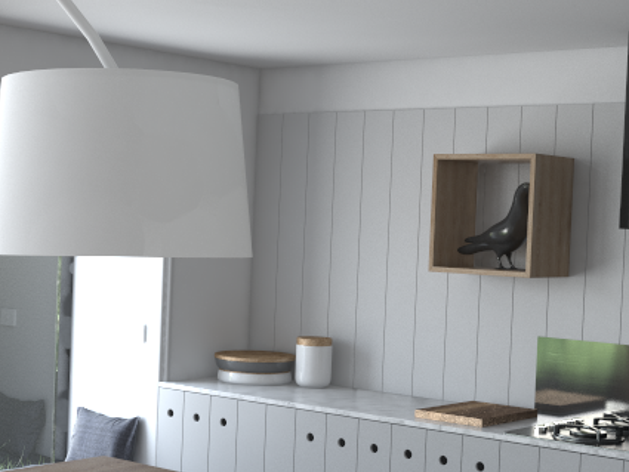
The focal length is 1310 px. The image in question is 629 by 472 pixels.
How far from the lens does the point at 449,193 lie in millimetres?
5104

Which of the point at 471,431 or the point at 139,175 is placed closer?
the point at 139,175

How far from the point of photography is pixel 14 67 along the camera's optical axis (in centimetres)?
492

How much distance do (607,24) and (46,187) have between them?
9.27ft

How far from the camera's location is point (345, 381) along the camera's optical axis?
566 centimetres

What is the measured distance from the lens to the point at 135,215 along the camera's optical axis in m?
1.98

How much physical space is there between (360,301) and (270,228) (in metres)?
0.60

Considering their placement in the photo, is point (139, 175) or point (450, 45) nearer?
point (139, 175)

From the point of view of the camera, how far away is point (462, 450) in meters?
4.62

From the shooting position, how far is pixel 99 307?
19.1 ft

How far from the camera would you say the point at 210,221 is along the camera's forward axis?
2052 mm

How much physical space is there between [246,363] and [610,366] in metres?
1.55

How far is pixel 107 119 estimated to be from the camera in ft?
6.54

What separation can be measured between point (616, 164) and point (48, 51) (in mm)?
2202

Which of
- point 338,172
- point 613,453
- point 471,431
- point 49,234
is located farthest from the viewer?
point 338,172

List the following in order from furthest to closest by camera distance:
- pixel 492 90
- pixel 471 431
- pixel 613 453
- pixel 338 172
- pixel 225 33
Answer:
pixel 338 172 → pixel 492 90 → pixel 225 33 → pixel 471 431 → pixel 613 453

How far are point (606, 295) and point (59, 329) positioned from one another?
2458 mm

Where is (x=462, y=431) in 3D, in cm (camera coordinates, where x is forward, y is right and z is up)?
(461, 52, -69)

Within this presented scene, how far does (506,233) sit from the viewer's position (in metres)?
4.94

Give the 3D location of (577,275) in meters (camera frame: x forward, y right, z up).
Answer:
(4.98, 1.00, -0.15)

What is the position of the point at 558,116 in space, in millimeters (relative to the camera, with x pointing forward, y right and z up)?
(5039, 932, 458)

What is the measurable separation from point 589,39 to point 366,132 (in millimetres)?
1194

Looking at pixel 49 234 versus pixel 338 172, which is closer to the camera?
pixel 49 234
